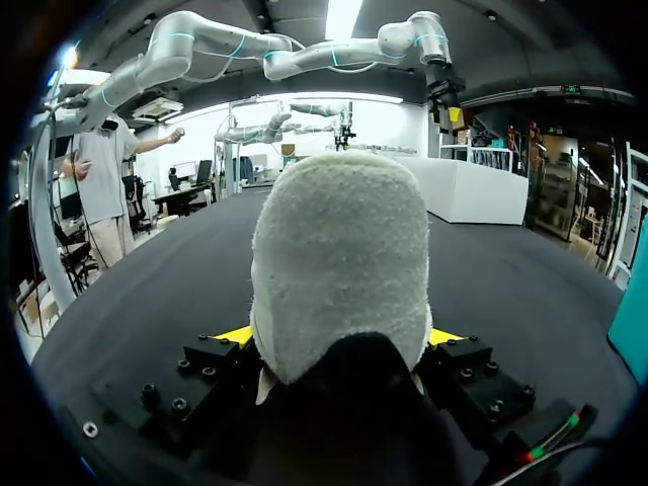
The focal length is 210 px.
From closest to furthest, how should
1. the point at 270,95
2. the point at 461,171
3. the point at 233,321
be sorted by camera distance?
the point at 233,321
the point at 461,171
the point at 270,95

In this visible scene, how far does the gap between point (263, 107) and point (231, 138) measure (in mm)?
3153

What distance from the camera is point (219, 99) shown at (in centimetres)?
342.8

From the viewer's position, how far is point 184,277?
0.206 m

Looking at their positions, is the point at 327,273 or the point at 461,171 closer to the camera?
the point at 327,273

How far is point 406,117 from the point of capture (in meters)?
4.071

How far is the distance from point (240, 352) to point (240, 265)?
18.5 cm

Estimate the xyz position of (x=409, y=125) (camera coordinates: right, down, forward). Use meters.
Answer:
(1.631, -2.873, 4.136)

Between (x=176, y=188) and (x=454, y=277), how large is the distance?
489.9 centimetres

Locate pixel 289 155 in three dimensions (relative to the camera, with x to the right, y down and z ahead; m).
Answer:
(-1.015, -1.902, 3.944)

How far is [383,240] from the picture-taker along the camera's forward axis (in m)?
0.063

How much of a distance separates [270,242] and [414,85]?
18.207 ft

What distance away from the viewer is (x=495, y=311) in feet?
0.512

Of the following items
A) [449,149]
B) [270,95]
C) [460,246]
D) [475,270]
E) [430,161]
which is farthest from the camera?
[449,149]

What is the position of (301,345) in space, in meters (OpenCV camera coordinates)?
(-0.012, 0.032, 0.064)

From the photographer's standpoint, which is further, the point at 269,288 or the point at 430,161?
the point at 430,161

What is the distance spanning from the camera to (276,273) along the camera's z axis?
65 millimetres

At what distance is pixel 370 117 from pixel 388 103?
598 mm

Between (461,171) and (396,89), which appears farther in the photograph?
(396,89)

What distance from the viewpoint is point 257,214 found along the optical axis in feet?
1.590

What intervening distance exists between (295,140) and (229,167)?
242.3 cm

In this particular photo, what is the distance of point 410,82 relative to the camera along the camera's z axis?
11.890 ft

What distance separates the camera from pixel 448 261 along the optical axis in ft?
0.836
